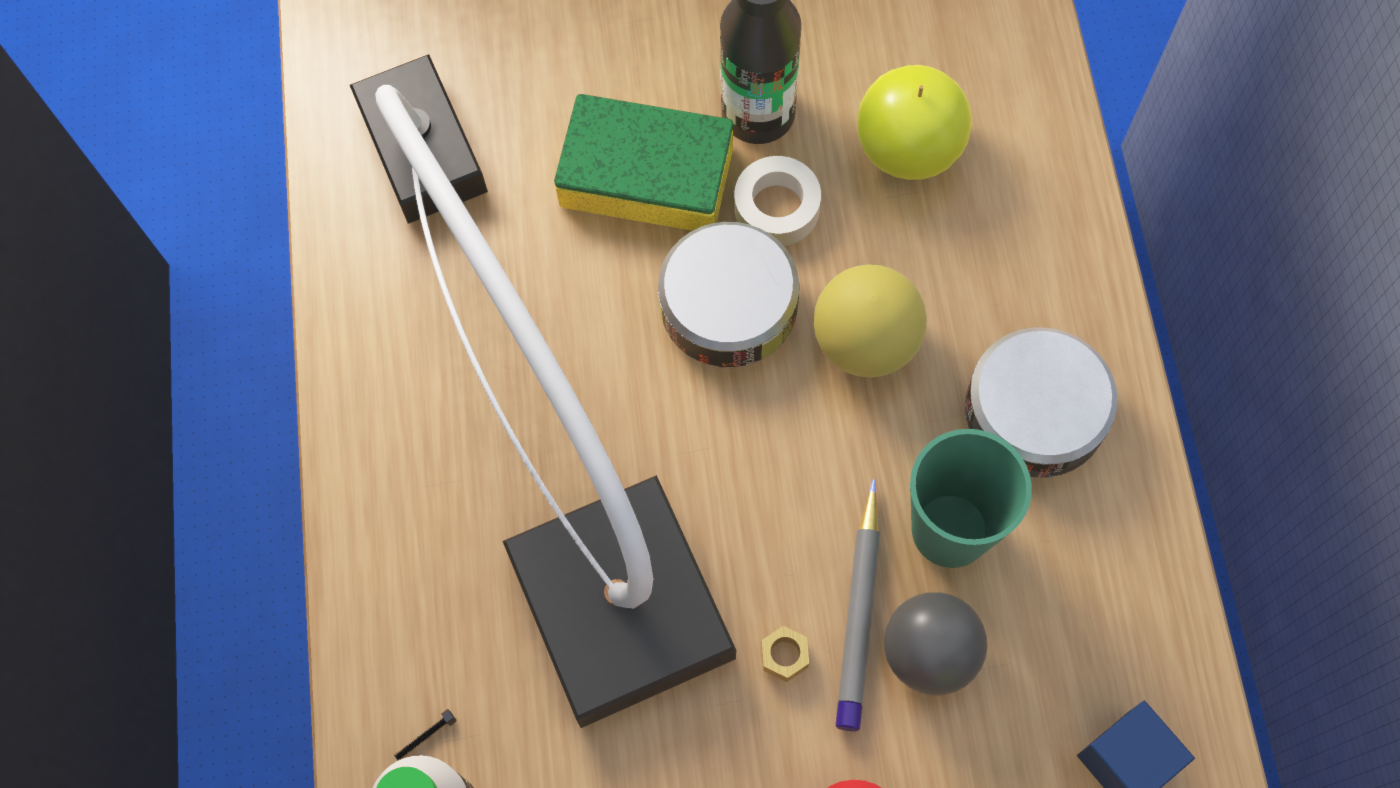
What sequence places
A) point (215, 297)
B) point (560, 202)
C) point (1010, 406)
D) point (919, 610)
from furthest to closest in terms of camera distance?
point (215, 297) > point (560, 202) > point (1010, 406) > point (919, 610)

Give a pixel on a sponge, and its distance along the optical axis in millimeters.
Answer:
[644,162], 1007 millimeters

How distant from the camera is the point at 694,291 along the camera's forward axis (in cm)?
97.5

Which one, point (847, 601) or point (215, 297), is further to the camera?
point (215, 297)

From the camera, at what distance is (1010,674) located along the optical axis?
92.7 centimetres

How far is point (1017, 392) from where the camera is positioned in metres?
0.949

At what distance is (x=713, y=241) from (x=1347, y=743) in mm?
742

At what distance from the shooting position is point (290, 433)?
5.430 feet

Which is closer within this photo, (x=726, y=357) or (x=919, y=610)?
(x=919, y=610)

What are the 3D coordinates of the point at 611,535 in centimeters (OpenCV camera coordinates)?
(-5.0, 8.0, 92.8)

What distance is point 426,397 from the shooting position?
0.992m

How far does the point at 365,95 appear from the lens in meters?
1.033

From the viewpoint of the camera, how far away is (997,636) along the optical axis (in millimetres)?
935

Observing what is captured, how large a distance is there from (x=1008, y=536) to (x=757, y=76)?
0.309 m

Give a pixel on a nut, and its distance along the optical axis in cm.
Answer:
[792, 639], 92.4 cm

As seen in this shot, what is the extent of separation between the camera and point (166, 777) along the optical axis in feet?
4.931

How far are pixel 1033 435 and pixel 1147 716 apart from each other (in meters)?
0.169

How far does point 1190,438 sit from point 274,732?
3.085 feet

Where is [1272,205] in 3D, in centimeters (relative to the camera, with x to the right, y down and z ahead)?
(47.6, -15.7, 135.9)
